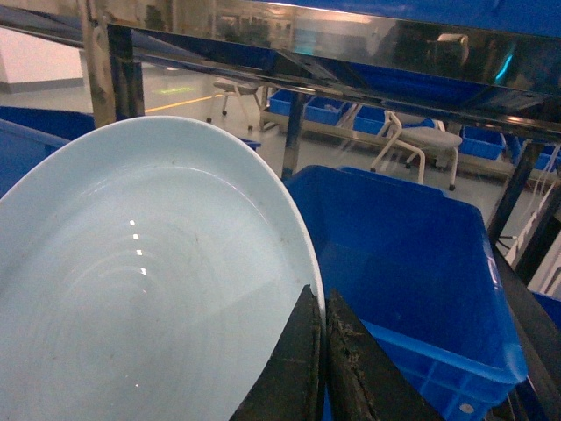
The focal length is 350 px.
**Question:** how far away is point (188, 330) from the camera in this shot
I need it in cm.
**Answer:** 12.5 cm

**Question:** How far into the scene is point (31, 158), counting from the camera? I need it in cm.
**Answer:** 65.1 cm

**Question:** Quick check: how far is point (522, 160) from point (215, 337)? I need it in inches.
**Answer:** 42.4 in

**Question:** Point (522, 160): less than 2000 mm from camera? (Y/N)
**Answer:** Y

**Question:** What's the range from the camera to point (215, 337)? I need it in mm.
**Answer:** 121 mm

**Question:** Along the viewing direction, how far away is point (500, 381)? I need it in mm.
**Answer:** 265 mm

